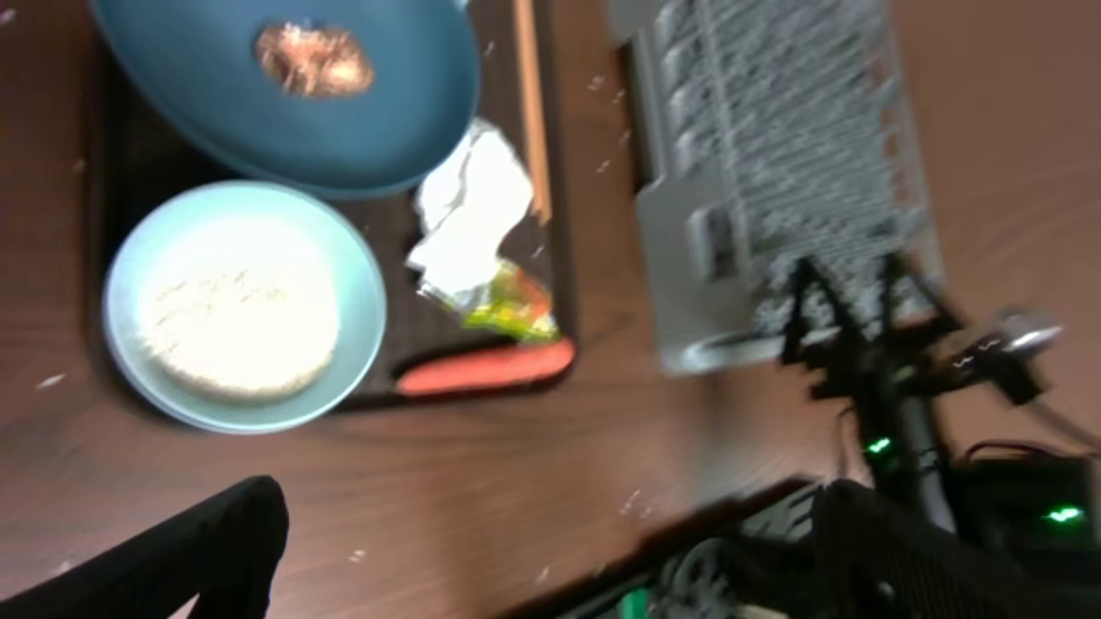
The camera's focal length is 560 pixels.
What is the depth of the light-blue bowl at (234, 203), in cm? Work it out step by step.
Real size ≈ 12.1 cm
Opposite edges: (245, 181), (245, 432)
Size in the image = 432 − 181 = 251 px
Depth = focal length × real size / size in the image = 560 × 12.1 / 251 = 27.0 cm
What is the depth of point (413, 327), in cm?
36.4
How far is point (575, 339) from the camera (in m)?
0.45
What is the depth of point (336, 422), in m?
0.32
